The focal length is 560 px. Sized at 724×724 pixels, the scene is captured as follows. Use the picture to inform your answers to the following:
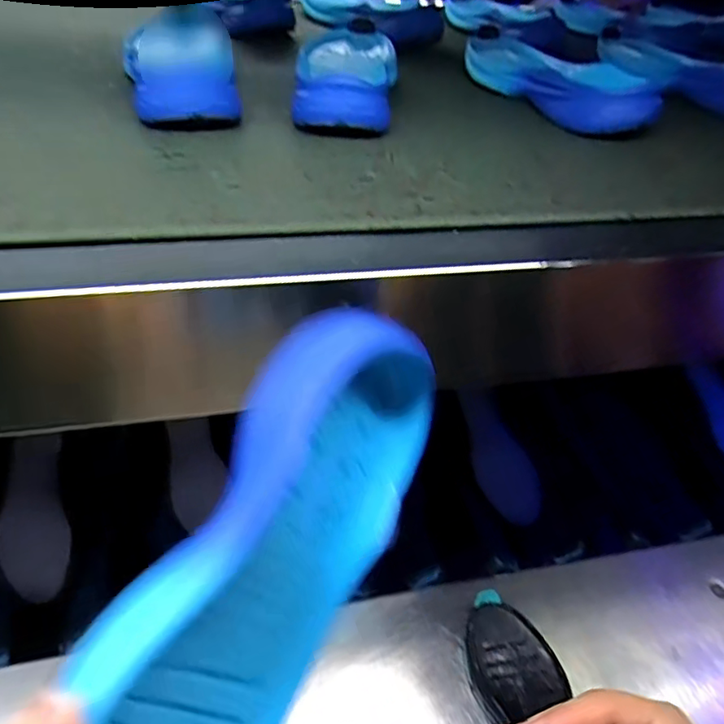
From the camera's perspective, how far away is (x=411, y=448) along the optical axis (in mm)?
282

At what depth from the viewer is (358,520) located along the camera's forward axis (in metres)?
0.269

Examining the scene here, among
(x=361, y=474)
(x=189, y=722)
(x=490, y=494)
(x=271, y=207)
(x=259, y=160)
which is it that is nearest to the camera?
(x=189, y=722)

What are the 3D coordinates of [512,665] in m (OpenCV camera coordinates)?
(0.146, 0.293, 0.543)

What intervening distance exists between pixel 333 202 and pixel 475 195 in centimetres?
10.4

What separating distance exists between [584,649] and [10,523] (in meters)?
0.631

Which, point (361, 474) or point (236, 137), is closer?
point (361, 474)

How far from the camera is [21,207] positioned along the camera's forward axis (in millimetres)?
329

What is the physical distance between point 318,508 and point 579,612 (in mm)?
478

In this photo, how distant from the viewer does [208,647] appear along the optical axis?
0.751ft

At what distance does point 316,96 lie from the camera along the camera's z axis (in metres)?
0.439

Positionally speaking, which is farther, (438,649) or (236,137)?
(438,649)

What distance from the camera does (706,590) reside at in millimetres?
666

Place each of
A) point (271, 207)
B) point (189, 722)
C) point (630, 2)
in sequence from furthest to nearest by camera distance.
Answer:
1. point (630, 2)
2. point (271, 207)
3. point (189, 722)

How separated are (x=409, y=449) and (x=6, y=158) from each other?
32.3 centimetres

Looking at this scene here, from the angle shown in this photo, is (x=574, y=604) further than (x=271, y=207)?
Yes

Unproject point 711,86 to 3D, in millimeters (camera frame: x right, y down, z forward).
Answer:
(348, -274, 560)

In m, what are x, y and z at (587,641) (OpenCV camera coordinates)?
(0.234, 0.290, 0.583)

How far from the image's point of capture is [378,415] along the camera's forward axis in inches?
11.10

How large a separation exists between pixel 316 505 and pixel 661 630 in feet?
1.786

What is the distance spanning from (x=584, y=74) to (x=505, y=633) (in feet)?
1.855

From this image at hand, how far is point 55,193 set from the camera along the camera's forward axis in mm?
342

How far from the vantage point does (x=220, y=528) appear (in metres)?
0.222
